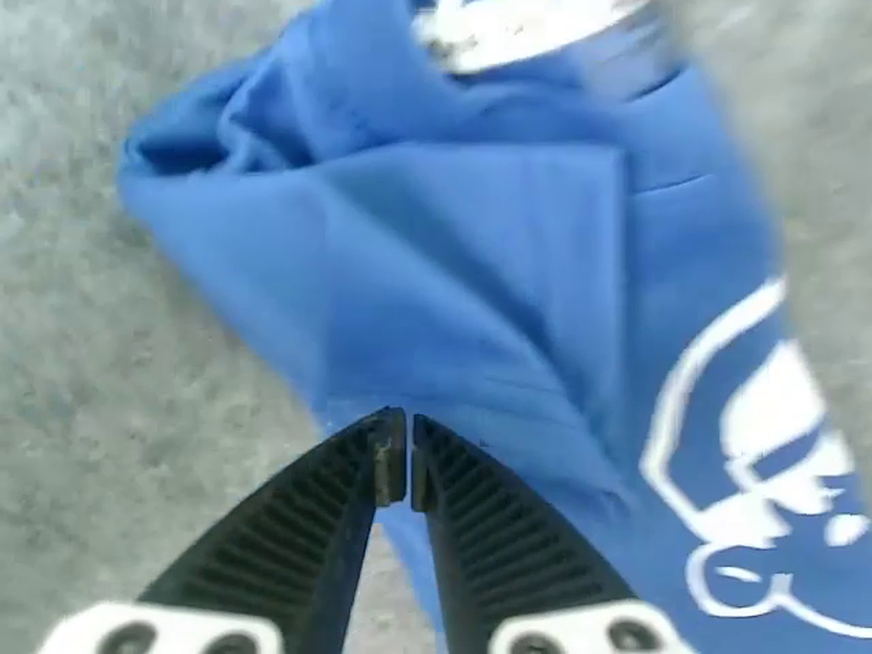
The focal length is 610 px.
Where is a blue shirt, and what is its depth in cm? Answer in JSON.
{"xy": [527, 262], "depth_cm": 13.2}
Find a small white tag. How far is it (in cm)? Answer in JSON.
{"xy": [483, 34], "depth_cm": 12.0}
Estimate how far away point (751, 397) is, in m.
0.149
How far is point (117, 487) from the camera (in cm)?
17.5
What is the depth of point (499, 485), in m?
0.109
